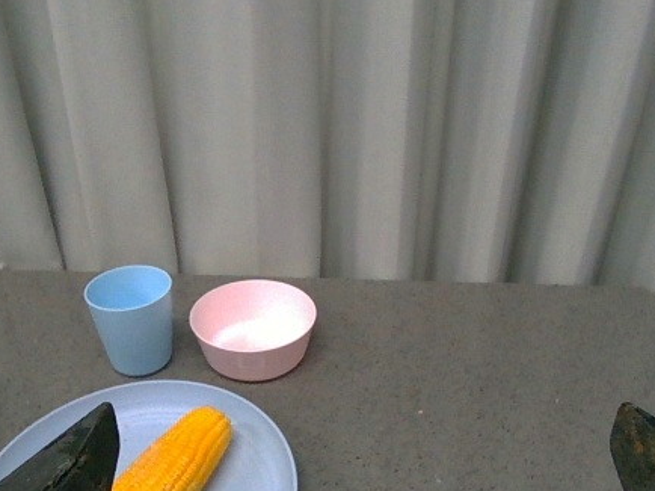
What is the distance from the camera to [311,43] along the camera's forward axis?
24.05 inches

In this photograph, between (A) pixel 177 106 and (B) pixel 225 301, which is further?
(A) pixel 177 106

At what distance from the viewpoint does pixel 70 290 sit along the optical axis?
2.226ft

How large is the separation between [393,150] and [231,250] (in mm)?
221

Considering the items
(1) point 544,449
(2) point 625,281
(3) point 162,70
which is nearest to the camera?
(1) point 544,449

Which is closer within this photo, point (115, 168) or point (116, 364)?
point (116, 364)

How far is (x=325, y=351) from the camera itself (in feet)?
1.93

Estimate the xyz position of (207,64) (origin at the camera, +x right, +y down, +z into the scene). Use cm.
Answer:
(-12.2, -18.3, 61.5)

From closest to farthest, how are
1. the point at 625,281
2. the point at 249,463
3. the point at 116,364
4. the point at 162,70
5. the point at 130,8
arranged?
1. the point at 249,463
2. the point at 116,364
3. the point at 130,8
4. the point at 162,70
5. the point at 625,281

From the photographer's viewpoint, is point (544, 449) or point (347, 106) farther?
point (347, 106)

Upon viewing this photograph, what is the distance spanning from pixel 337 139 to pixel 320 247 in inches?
5.22

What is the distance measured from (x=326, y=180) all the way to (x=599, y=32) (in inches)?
12.23

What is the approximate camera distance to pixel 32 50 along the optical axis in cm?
62.3

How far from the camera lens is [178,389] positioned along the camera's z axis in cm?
49.6

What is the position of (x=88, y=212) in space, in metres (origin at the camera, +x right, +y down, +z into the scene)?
(-0.272, -0.038, 0.676)

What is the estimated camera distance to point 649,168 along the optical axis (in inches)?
27.06

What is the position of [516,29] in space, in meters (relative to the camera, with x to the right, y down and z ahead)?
(0.182, -0.207, 0.596)

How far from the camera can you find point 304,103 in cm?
63.4

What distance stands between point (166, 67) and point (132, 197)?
14.6 cm

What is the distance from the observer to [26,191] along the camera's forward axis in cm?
67.3

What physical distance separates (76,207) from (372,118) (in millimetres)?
358

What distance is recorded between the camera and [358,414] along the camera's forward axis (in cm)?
50.6

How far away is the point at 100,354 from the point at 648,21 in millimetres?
612
